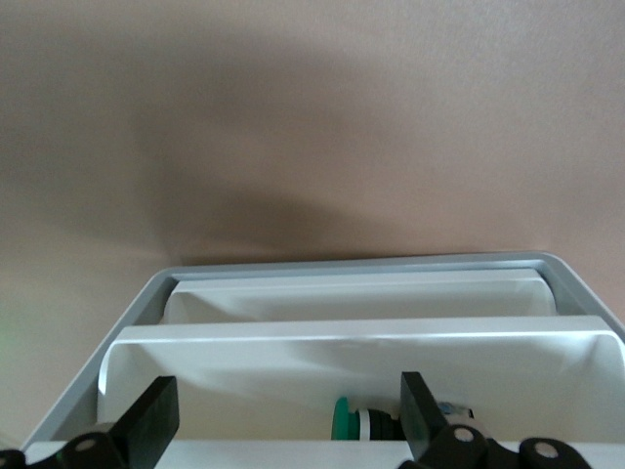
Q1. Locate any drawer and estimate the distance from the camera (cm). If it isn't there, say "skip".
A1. (362, 337), 18.9 cm

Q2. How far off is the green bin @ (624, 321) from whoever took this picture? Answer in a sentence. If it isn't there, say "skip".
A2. skip

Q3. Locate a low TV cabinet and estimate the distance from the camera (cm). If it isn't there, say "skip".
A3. skip

